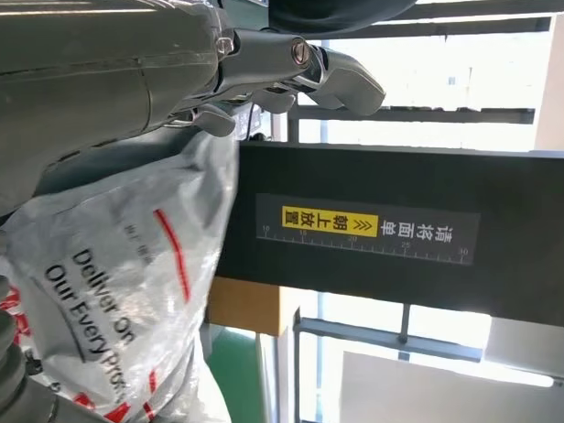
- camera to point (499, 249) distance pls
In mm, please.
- roughly 313mm
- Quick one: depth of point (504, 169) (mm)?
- roughly 296mm
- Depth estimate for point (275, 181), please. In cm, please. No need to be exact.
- roughly 36cm
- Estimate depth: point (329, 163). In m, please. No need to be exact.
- roughly 0.34m
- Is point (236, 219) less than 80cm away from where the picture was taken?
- yes
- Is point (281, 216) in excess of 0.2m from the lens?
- yes
